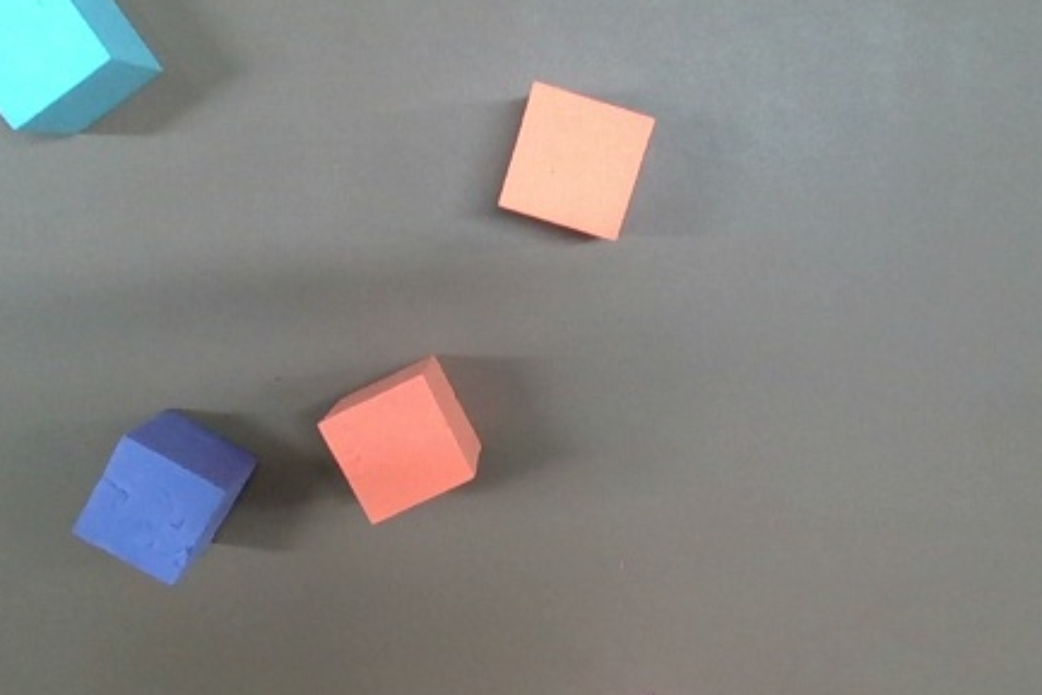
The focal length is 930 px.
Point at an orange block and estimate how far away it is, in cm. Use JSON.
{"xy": [576, 164], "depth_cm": 43.2}
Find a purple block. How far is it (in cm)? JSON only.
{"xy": [174, 477], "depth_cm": 47.1}
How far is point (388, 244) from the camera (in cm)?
50.1
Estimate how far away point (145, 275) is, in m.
0.51
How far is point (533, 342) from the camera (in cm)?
51.4
